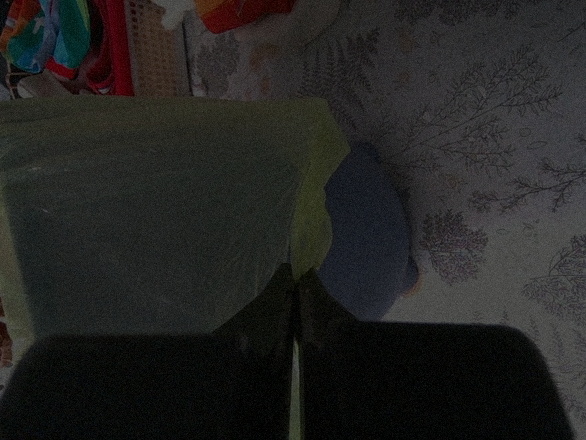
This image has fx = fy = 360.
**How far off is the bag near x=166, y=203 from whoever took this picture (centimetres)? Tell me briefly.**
From where the picture was taken, the bag near x=166, y=203 is about 15.9 centimetres away.

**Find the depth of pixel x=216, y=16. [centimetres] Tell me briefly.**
The estimated depth of pixel x=216, y=16 from the camera is 41.9 centimetres.

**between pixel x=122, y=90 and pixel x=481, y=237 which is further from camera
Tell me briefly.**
Of pixel x=122, y=90 and pixel x=481, y=237, the one farther from the camera is pixel x=122, y=90.

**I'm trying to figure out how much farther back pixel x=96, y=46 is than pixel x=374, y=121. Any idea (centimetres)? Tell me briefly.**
From the camera, pixel x=96, y=46 is more distant than pixel x=374, y=121 by 23.4 centimetres.

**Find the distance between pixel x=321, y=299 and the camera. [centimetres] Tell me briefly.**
The estimated depth of pixel x=321, y=299 from the camera is 10.0 centimetres.

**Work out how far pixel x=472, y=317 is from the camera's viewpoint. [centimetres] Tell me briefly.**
The distance between the lens and pixel x=472, y=317 is 29.1 centimetres.

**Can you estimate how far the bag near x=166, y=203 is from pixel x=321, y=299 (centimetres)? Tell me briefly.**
distance from pixel x=321, y=299 to the bag near x=166, y=203 is roughly 9.3 centimetres

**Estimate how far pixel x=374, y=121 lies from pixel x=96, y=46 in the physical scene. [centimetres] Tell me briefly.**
The distance of pixel x=96, y=46 from pixel x=374, y=121 is about 49.3 centimetres.

